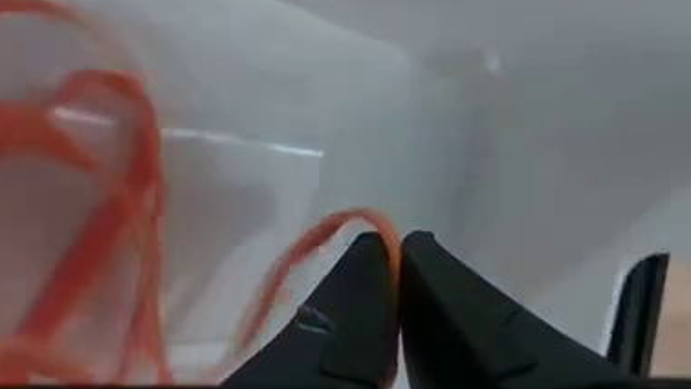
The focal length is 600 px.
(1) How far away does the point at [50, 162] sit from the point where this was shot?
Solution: 10 cm
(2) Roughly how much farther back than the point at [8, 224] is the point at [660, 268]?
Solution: 2 cm
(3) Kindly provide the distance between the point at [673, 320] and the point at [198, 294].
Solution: 9 cm
